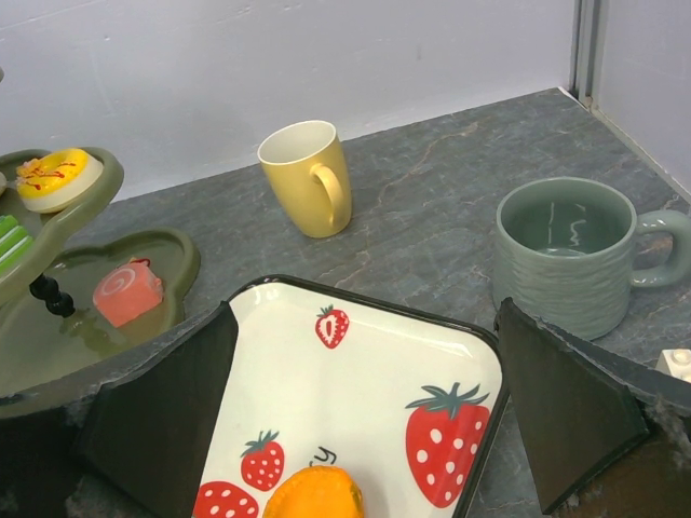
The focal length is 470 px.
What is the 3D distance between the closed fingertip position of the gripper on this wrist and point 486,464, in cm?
18.4

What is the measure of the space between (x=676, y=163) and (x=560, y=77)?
216mm

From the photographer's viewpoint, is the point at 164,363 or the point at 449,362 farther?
the point at 449,362

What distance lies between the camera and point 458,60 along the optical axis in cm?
61.4

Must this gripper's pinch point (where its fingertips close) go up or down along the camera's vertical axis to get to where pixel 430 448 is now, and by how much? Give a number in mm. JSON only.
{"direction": "down", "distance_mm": 107}

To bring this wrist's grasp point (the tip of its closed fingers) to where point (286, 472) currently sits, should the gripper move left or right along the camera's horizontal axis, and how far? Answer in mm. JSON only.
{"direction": "left", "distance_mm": 46}

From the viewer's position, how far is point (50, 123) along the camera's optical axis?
0.646 m

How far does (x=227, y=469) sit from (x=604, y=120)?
610 millimetres

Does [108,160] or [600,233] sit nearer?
[600,233]

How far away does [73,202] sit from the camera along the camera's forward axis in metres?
0.390

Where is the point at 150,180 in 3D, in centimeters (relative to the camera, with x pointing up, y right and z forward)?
(11.6, -28.7, 70.6)

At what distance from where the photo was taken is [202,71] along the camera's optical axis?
2.002 feet

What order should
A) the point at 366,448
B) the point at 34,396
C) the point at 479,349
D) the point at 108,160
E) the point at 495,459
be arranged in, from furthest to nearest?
the point at 108,160 > the point at 479,349 > the point at 366,448 > the point at 495,459 > the point at 34,396

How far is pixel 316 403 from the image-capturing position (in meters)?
0.352

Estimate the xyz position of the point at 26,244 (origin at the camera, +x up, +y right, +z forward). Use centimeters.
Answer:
(1.1, -23.4, 35.4)

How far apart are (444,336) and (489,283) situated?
0.073 meters

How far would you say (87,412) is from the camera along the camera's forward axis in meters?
0.074

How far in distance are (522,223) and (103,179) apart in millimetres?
350

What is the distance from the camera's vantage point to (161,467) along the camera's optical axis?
0.324 ft

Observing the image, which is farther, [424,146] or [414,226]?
[424,146]

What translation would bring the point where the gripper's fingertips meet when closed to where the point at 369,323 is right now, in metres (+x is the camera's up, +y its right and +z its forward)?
(-0.037, 0.015, 0.243)

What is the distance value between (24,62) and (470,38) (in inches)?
22.01

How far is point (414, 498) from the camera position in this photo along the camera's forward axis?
28.3cm

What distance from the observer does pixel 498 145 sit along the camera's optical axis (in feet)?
1.793

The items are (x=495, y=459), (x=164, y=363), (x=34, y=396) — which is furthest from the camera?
(x=495, y=459)

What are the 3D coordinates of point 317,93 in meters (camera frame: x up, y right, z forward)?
(0.224, -0.036, 0.635)

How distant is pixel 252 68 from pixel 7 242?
0.374 meters
